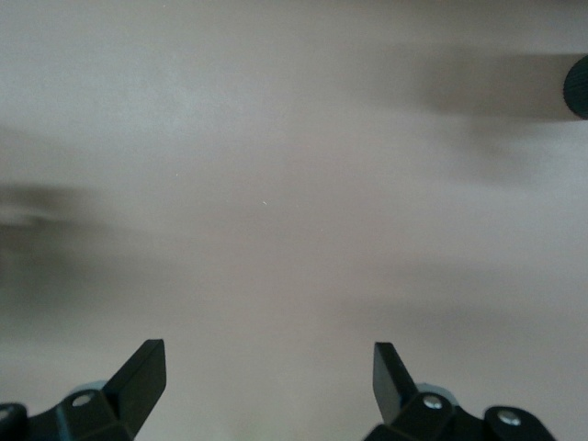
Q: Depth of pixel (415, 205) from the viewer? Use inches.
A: roughly 22.4 inches
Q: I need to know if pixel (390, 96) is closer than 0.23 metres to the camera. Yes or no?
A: no
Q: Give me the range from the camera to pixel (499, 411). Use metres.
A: roughly 0.099 metres
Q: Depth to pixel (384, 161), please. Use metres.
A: roughly 0.560 metres
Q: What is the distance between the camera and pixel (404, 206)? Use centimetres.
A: roughly 57.0 centimetres
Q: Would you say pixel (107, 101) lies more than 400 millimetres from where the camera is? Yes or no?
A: yes
